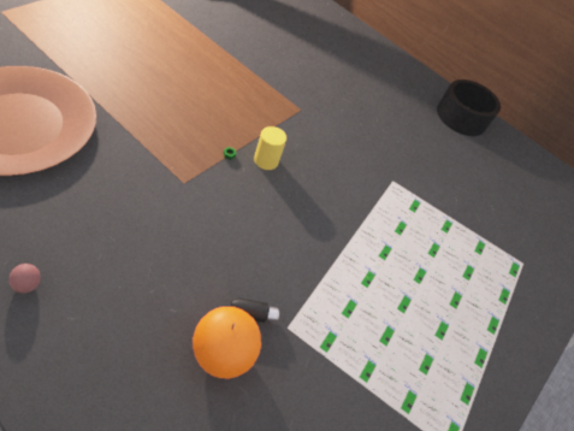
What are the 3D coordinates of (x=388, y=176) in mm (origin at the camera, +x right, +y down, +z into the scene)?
(152, -59, 795)

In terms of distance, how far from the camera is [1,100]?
0.696m

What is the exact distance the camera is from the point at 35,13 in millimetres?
821

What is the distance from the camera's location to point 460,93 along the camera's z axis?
3.049 feet

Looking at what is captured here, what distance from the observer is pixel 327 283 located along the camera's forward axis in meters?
0.659

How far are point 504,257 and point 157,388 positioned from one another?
0.496m

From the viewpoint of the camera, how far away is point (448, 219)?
2.531 feet

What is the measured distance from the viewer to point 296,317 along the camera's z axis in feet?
2.043

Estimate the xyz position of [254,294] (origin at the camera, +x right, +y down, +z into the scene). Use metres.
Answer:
(-0.038, 0.091, 0.627)

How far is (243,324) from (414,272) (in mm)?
269

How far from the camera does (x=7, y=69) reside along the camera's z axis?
0.715 m

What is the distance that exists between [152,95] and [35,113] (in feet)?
0.541

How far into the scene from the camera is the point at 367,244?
2.326 ft

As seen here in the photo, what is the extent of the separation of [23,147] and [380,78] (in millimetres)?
600
